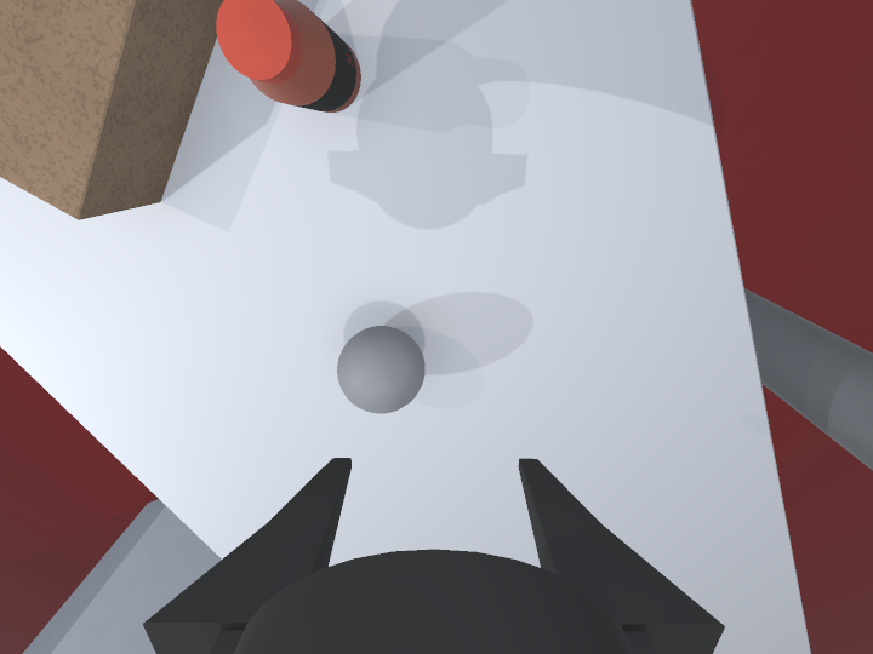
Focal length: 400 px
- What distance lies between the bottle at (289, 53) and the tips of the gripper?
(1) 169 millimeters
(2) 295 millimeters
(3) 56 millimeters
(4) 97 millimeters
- 1
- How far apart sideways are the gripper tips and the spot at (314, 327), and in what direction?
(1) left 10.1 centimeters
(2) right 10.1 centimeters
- 1
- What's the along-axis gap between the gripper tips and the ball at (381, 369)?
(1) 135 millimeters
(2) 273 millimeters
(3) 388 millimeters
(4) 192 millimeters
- 1
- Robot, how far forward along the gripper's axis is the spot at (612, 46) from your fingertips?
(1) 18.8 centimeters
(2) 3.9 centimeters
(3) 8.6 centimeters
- 1
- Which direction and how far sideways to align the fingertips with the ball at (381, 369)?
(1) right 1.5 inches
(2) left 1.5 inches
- 2
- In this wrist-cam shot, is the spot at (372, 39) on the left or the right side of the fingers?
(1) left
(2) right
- 1
